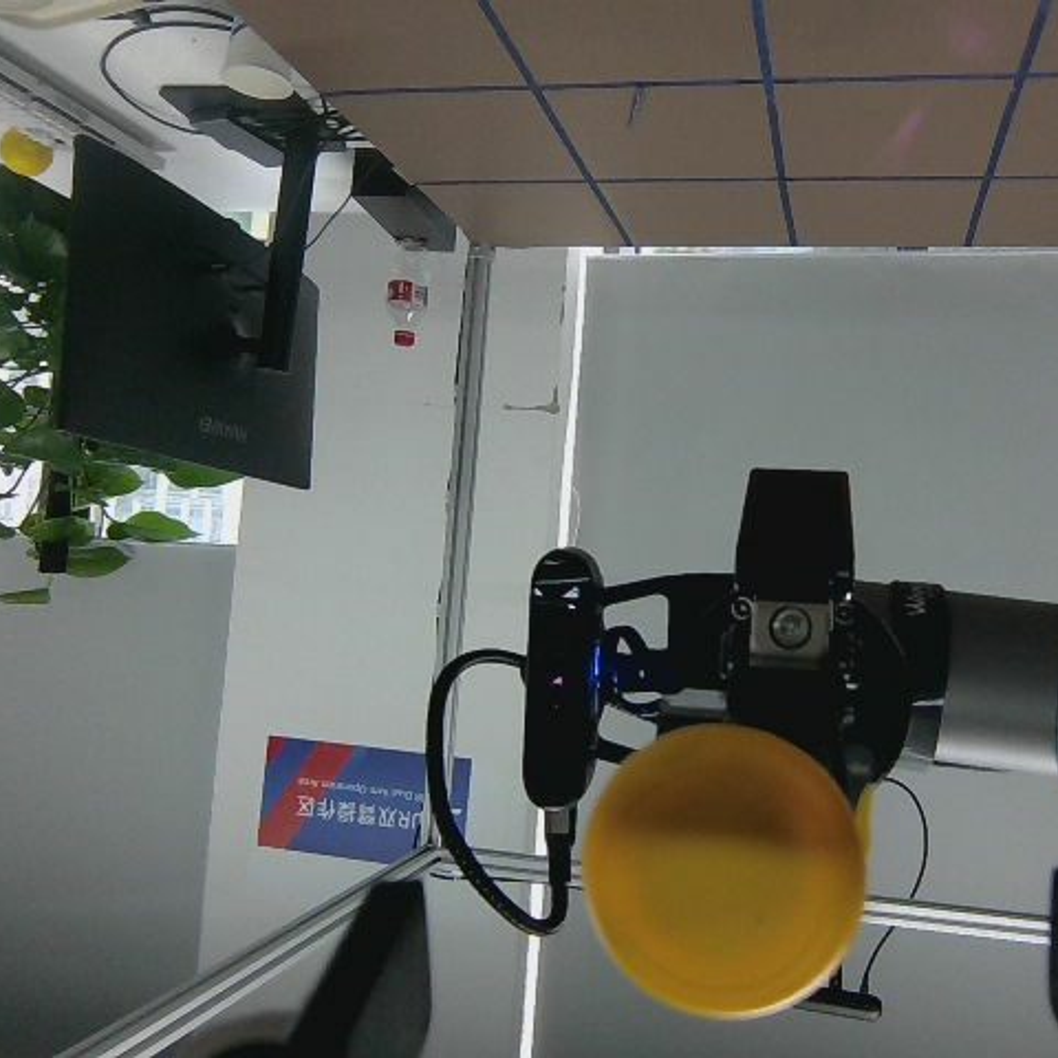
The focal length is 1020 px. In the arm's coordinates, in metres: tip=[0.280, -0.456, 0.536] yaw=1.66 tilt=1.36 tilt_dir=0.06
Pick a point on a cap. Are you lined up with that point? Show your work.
Cap: at (721, 873)
Going straight down, the gripper lands at: (742, 764)
Gap right in the image ≈ -0.002 m
Gap up in the image ≈ 0.007 m (measured parallel to the ground, though from here the point appears below the landing spot)
Image right, in the arm's axes = (cos(yaw), sin(yaw)) = (cos(1.66), sin(1.66)) = (-0.089, 0.996)
Image up, in the arm's axes = (-sin(yaw), cos(yaw)) = (-0.996, -0.089)
Move = gap right × image right + gap up × image up = -0.002 × (-0.089, 0.996) + 0.007 × (-0.996, -0.089) = (-0.007, -0.003) m
New position = tip + move = (0.280, -0.456) + (-0.007, -0.003) = (0.273, -0.459) m
Length of the move = √((-0.007)² + (-0.003)²) = 0.008 m
Lined up (within 0.02 m)? 0.008 < 0.02, so yes
